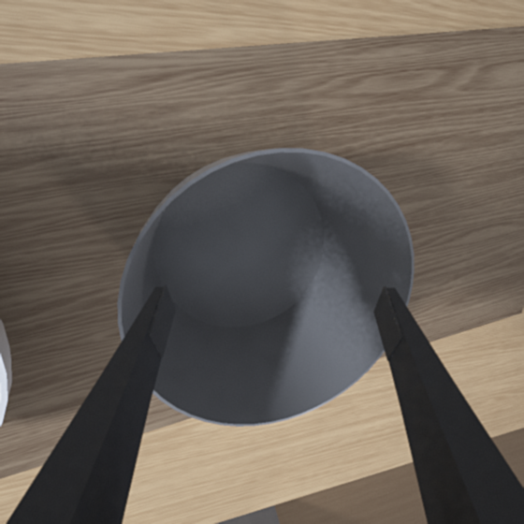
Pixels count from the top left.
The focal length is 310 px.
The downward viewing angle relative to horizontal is 63°.
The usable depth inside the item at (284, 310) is 9.1 centimeters.
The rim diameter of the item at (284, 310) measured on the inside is 15.8 centimeters.
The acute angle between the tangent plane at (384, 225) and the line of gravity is 4°.
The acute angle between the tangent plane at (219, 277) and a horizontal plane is 0°.
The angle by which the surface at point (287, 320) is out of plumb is 9°.
